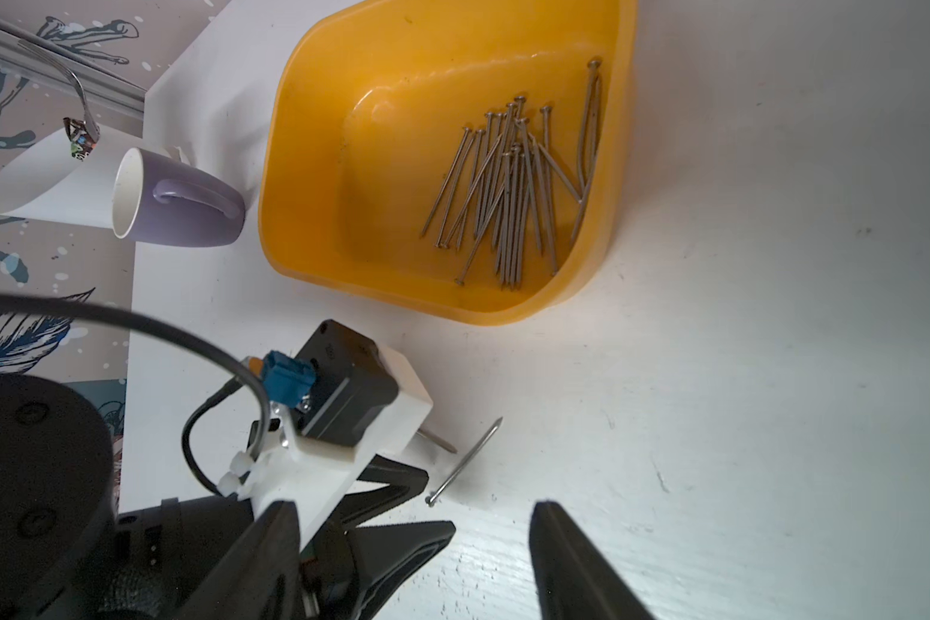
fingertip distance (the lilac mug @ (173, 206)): 375 millimeters
